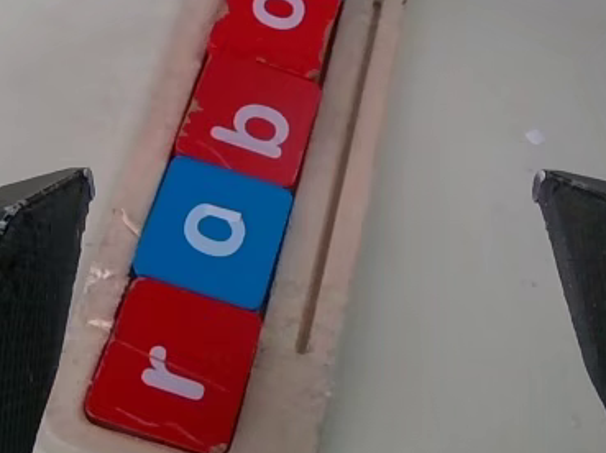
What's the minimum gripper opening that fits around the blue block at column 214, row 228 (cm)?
3.0 centimeters
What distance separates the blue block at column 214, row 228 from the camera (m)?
0.149 meters
